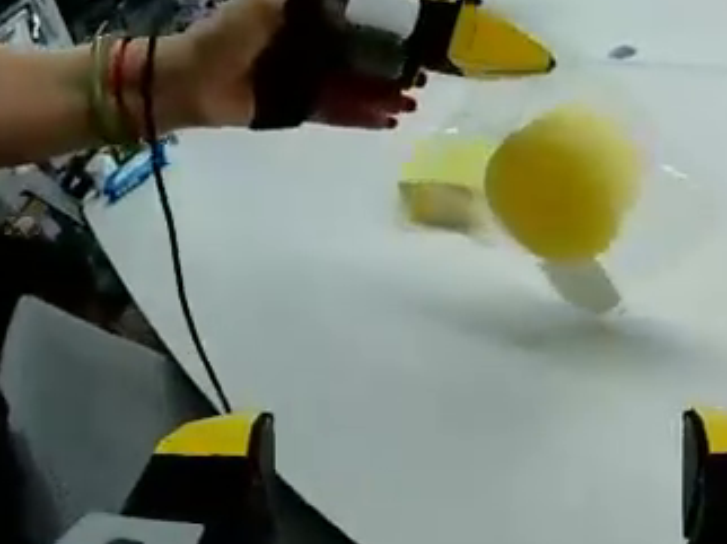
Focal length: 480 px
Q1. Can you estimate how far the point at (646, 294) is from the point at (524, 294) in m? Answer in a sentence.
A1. It's about 0.086 meters.

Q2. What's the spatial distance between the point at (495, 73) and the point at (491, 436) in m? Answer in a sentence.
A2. I'd say 0.201 meters.

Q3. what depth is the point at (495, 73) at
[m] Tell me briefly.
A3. 0.208 meters from the camera.

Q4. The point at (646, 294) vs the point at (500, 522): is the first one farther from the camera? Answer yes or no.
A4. yes

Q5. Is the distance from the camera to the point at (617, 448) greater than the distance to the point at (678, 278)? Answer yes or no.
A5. no

